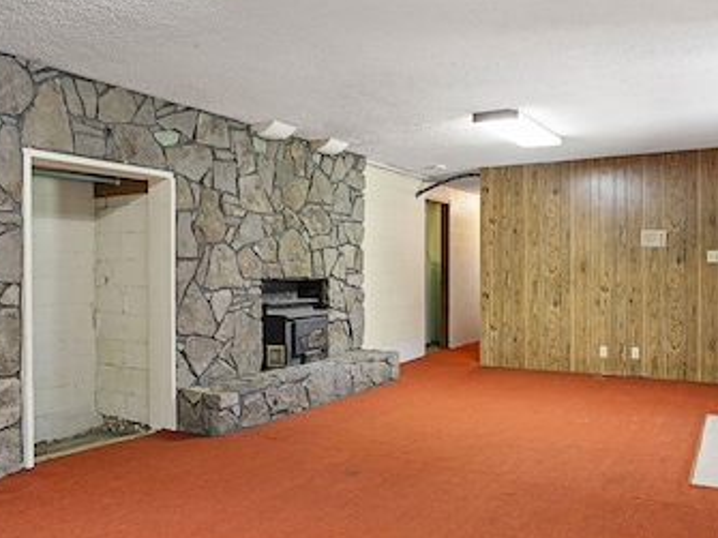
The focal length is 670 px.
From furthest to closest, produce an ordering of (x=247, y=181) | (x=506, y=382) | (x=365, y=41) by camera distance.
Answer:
(x=506, y=382)
(x=247, y=181)
(x=365, y=41)

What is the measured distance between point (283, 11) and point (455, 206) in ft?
23.4

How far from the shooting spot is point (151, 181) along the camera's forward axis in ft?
16.2

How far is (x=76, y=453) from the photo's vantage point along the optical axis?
4290 millimetres

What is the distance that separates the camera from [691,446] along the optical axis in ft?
14.7

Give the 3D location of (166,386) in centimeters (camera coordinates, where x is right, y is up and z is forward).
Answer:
(-141, -86, 490)

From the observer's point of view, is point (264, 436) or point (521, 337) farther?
point (521, 337)

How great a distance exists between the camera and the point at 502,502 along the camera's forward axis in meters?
3.39

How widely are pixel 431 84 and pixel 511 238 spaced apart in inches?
148

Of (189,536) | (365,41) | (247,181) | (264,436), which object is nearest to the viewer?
(189,536)

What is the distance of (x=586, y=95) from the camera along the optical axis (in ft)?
15.4

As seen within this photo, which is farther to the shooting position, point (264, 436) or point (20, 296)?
point (264, 436)

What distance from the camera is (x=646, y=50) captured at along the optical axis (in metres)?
3.72

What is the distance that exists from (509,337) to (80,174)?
200 inches

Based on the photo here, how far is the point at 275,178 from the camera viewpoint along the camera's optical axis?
5982 millimetres

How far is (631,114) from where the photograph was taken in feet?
17.2

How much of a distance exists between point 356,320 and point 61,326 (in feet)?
10.2

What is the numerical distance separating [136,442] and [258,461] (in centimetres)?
104

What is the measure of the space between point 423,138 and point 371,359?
7.11 feet

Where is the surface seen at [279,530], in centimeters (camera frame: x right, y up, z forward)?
(-36, -118, 304)

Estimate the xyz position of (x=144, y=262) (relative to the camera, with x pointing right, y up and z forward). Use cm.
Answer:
(-161, 5, 500)

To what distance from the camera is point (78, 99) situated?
4206mm

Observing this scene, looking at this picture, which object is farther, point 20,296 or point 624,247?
point 624,247
